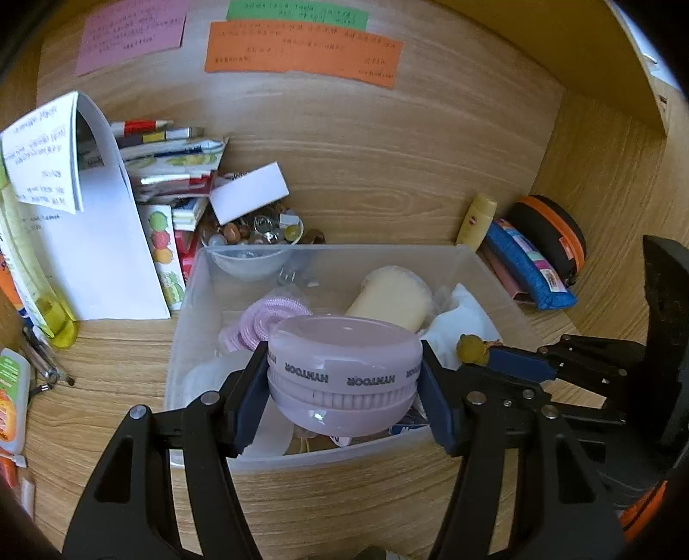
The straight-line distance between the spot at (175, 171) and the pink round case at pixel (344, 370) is 180 mm.
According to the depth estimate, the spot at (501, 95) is 262 mm from the camera.
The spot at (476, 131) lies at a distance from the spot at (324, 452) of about 400 mm.
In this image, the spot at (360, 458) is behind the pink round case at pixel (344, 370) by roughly 83 mm.
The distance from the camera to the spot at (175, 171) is 153 mm.
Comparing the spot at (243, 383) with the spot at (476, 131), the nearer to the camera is the spot at (243, 383).
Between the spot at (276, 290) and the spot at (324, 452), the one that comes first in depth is the spot at (324, 452).
